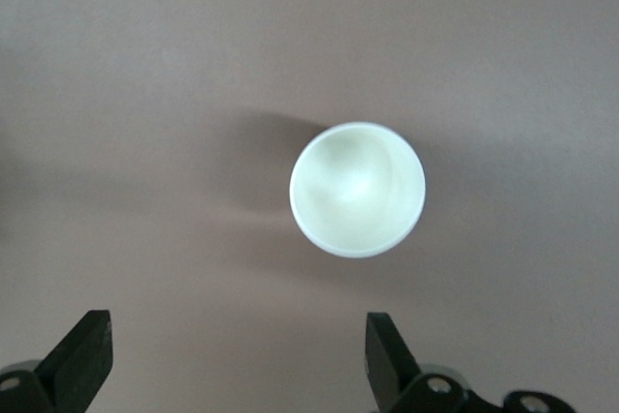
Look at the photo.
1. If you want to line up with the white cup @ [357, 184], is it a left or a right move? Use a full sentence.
To grasp the white cup @ [357, 184], the jaws have to slide right.
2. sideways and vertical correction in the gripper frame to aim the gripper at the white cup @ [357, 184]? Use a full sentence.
The sideways and vertical offset from the gripper's axis to the white cup @ [357, 184] is 7.9 centimeters to the right and 3.8 centimeters up.
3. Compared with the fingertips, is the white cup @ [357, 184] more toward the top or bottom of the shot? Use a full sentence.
The white cup @ [357, 184] is closer to the top edge than the fingertips.
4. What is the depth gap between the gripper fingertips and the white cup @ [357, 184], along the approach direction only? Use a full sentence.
The gripper's remaining advance to be level with the white cup @ [357, 184] is 16.6 centimeters.
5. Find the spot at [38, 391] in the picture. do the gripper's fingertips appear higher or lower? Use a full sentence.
The gripper's fingertips are higher in the picture.
